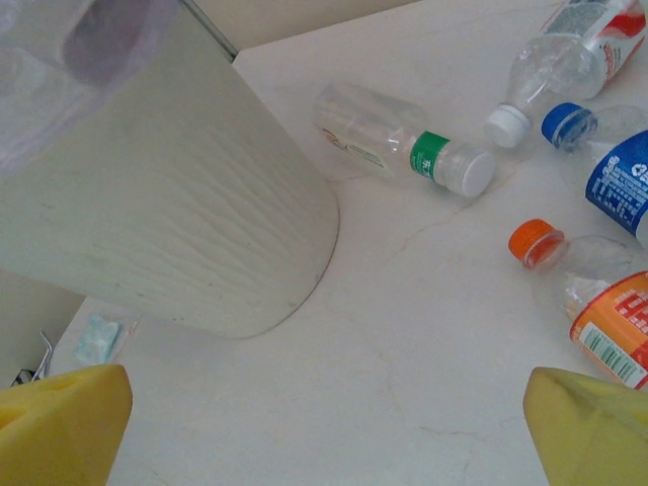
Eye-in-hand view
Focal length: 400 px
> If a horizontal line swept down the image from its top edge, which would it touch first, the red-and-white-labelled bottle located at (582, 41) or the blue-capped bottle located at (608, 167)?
The red-and-white-labelled bottle.
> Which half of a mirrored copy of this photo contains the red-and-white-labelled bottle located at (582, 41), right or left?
Left.
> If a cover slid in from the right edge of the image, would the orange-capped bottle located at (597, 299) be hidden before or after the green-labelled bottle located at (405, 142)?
Before.
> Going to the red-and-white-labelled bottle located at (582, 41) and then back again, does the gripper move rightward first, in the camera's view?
Yes.
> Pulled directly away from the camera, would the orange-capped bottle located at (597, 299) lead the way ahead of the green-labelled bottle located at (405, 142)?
No.
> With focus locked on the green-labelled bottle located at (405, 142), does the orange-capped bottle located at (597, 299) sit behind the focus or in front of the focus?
In front of the focus.
